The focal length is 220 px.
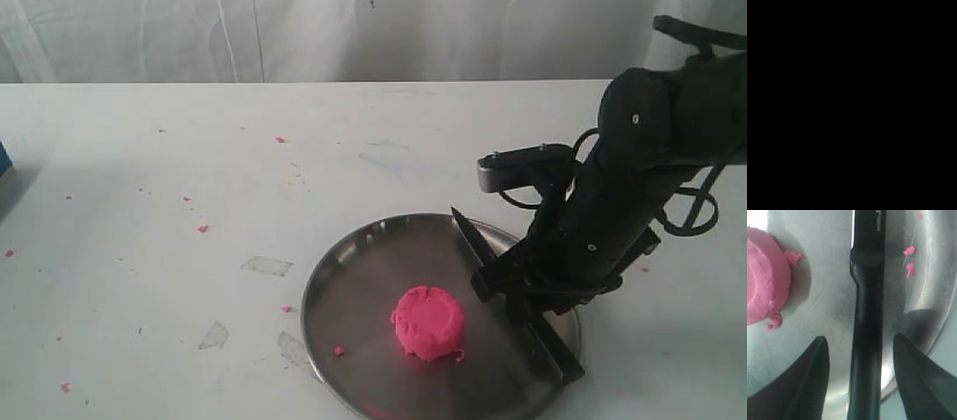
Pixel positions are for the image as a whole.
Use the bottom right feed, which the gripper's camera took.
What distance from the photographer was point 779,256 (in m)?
0.13

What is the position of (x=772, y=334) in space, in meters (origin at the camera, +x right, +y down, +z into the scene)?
(-0.058, 0.014, 0.158)

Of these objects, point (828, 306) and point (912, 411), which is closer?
point (912, 411)

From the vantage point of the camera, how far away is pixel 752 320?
0.427 ft

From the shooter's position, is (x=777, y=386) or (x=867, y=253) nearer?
(x=777, y=386)

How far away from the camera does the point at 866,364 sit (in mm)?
122

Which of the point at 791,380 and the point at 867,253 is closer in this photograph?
the point at 791,380

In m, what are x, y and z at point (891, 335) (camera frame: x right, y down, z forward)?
(0.027, 0.014, 0.150)

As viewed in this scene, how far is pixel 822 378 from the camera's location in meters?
0.10

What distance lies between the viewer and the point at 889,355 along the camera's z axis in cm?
15.3

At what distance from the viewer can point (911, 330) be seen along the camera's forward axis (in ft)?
0.48

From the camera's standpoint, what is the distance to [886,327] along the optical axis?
0.489ft

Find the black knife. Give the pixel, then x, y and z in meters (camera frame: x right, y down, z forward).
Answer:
[867,319], at (0.009, 0.003, 0.123)

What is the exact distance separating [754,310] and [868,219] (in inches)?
3.34

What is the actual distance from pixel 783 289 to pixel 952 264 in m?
0.11

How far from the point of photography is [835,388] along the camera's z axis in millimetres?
163

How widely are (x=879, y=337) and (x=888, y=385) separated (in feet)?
0.17

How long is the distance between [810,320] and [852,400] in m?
0.06
